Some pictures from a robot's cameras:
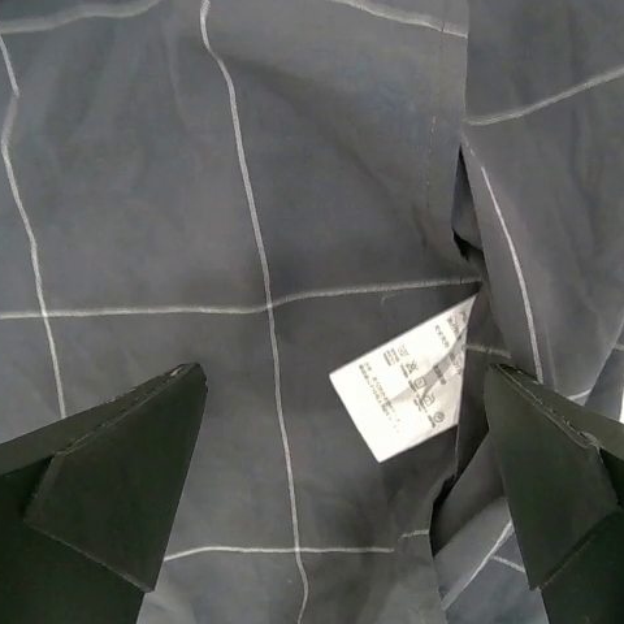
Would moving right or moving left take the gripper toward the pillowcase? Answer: left
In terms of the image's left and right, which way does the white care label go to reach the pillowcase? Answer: left
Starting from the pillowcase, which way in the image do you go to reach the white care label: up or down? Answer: down
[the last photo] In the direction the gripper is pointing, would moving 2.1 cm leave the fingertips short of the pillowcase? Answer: yes
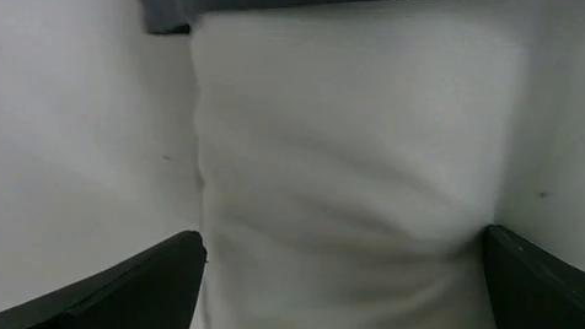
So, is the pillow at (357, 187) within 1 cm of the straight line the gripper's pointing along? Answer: no
